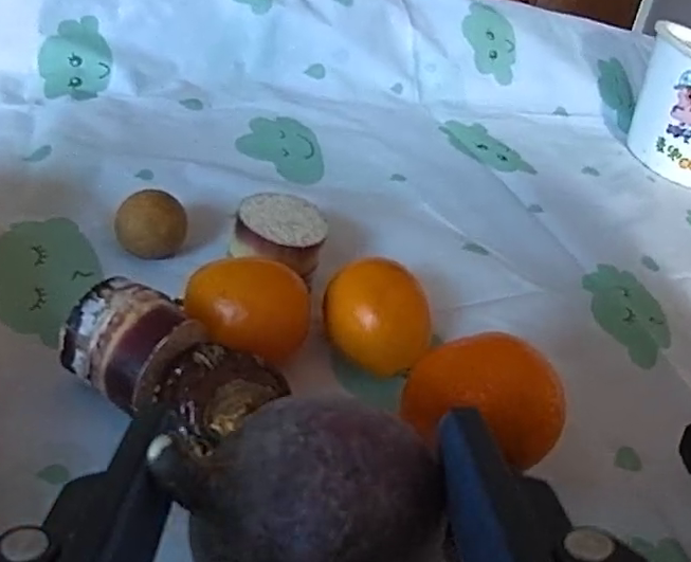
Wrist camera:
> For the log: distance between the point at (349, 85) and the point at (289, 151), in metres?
0.10
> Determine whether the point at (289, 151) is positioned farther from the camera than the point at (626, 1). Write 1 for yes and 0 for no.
0
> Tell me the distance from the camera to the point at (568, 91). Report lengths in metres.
0.46
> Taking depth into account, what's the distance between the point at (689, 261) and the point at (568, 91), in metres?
0.19
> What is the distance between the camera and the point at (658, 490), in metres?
0.20
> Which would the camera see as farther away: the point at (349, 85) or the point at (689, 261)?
point at (349, 85)
